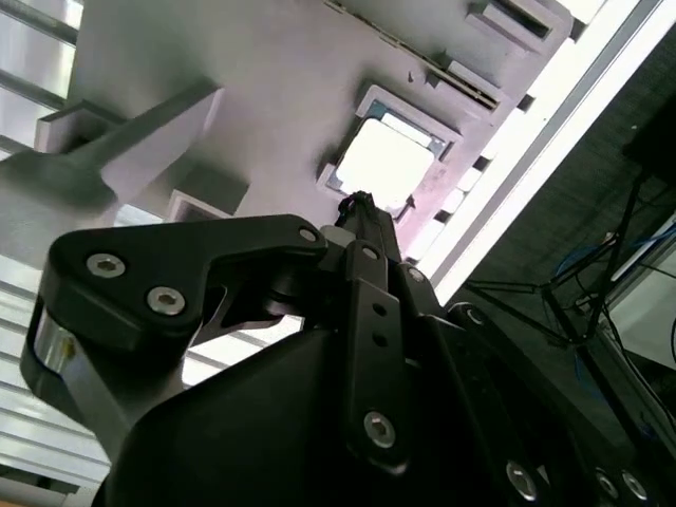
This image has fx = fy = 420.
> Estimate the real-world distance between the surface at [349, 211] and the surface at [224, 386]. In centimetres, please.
approximately 10.6 centimetres
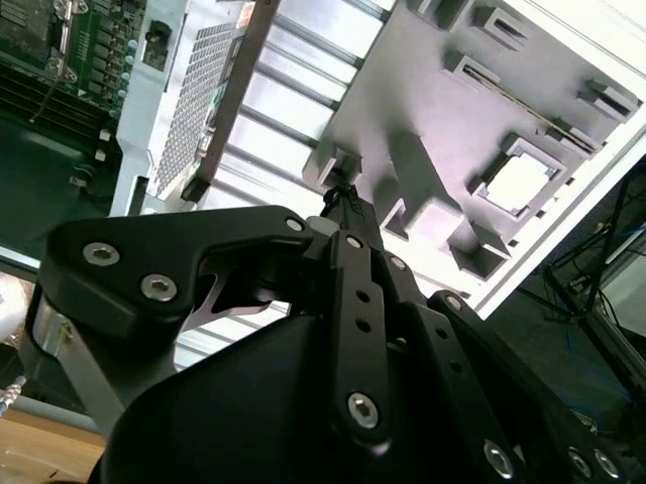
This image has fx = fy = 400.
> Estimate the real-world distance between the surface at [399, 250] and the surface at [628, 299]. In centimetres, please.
approximately 132.7 centimetres
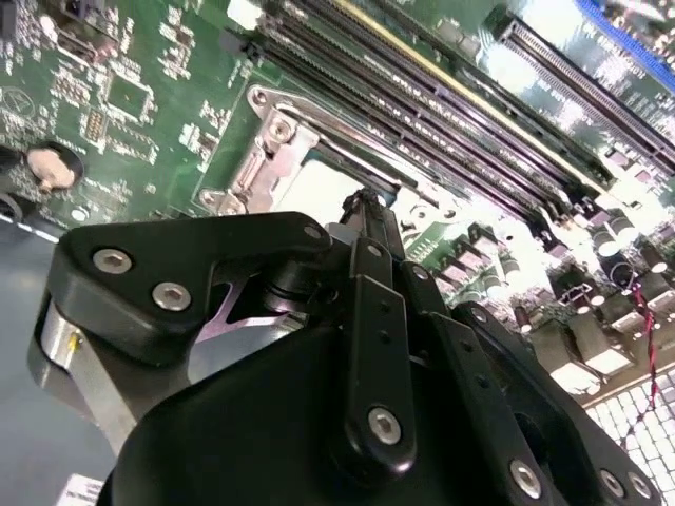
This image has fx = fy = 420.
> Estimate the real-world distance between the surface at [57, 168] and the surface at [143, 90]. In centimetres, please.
approximately 5.8 centimetres
